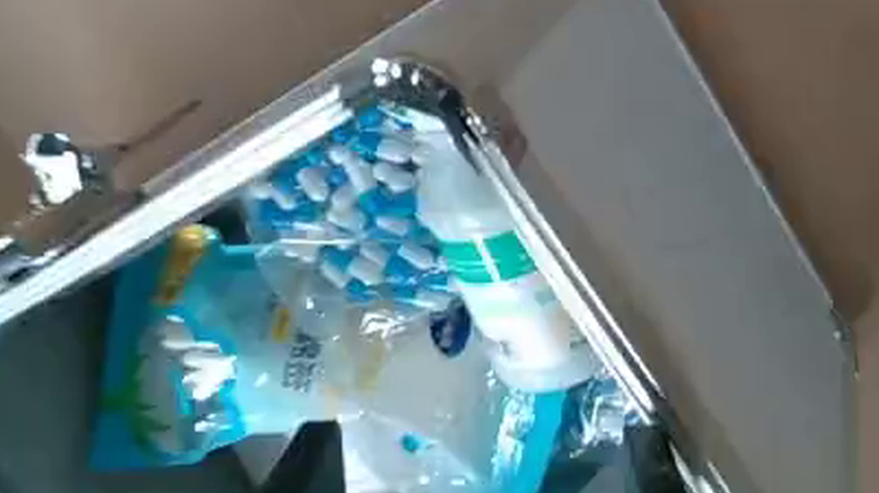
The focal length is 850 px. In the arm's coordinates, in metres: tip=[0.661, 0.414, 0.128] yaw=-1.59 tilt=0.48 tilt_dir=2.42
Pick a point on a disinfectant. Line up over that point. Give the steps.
Disinfectant: at (503, 283)
Where the gripper would land: (638, 153)
Offset right in the picture ~ -0.024 m
Offset up in the picture ~ -0.014 m
Picture right, in the arm's axes = (cos(yaw), sin(yaw)) = (cos(-1.59), sin(-1.59)) = (-0.019, -1.000)
Picture up, in the arm's axes = (-sin(yaw), cos(yaw)) = (1.000, -0.019)
Move = offset right * picture right + offset up * picture up = -0.024 * (-0.019, -1.000) + (-0.014) * (1.000, -0.019) = (-0.014, 0.024) m
New position = tip + move = (0.661, 0.414) + (-0.014, 0.024) = (0.647, 0.438) m
Length of the move = sqrt((-0.014)**2 + 0.024**2) = 0.028 m
Lined up already (within 0.02 m)? 0.028 >= 0.02, so no
